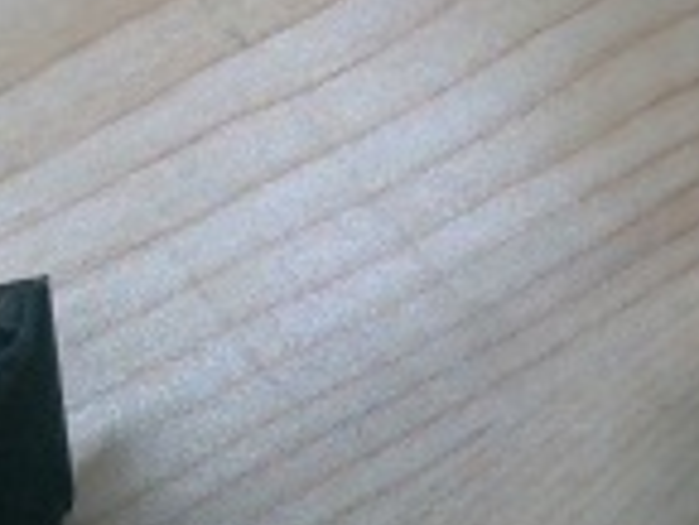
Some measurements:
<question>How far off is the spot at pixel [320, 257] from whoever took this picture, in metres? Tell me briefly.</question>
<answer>The distance between the lens and the spot at pixel [320, 257] is 0.115 metres.</answer>
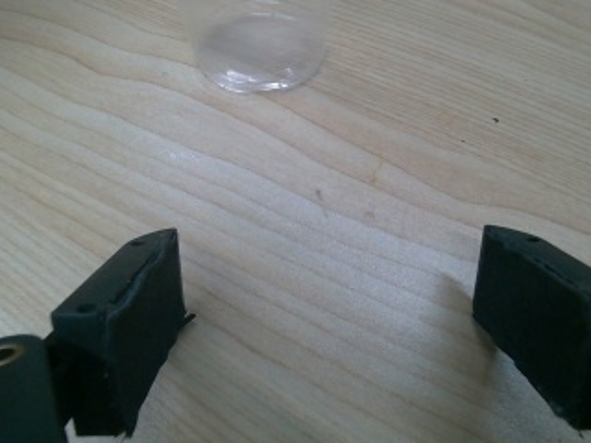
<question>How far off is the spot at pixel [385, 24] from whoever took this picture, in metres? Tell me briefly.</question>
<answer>The distance between the lens and the spot at pixel [385, 24] is 0.161 metres.</answer>
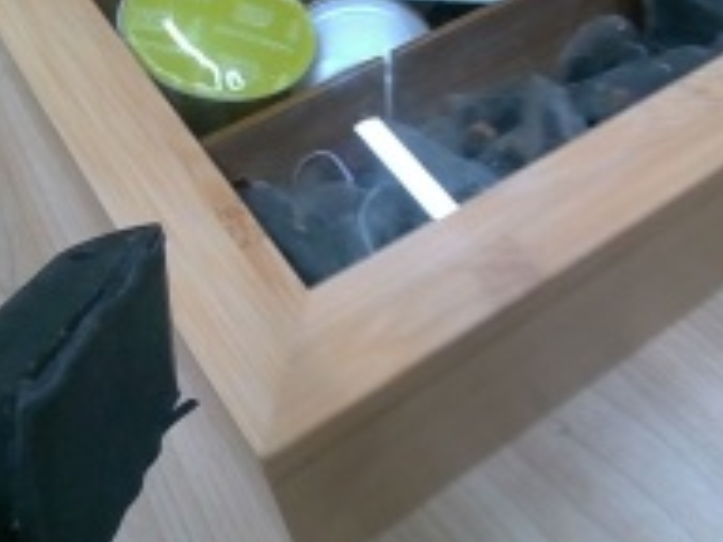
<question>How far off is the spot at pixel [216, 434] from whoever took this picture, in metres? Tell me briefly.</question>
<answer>The distance between the lens and the spot at pixel [216, 434] is 0.231 metres.</answer>
